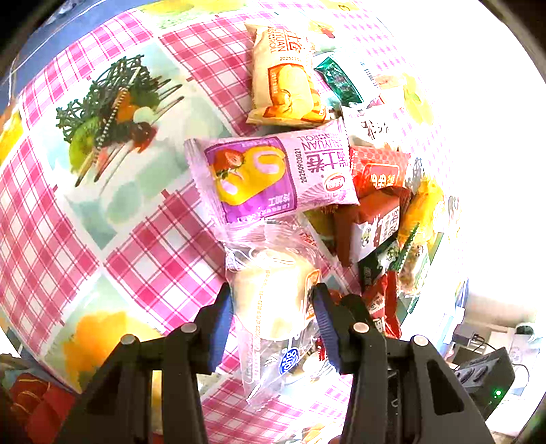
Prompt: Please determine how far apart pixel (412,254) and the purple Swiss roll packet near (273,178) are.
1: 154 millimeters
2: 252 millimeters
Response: 1

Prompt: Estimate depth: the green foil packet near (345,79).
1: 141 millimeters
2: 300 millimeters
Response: 1

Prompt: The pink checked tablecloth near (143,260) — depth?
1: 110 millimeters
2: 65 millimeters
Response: 1

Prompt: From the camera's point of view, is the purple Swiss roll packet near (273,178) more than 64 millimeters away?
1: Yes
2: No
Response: 1

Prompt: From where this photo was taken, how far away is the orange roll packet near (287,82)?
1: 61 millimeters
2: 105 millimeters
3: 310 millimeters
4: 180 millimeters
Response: 2

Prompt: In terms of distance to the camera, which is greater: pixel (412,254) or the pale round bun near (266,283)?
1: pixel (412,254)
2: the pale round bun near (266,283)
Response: 1

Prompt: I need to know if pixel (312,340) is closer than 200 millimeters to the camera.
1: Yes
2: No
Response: 1

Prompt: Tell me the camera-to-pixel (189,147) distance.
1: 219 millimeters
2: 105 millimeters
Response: 2

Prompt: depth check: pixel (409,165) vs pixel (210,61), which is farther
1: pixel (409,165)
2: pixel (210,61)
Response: 1

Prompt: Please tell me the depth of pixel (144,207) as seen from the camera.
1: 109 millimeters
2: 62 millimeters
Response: 1

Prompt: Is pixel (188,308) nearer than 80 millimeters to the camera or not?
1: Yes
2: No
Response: 2

